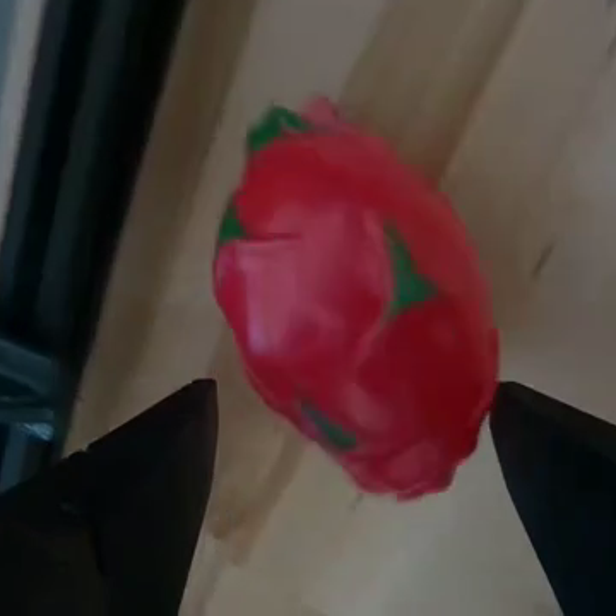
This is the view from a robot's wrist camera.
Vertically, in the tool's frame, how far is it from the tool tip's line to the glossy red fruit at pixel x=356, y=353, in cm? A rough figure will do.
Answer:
2 up
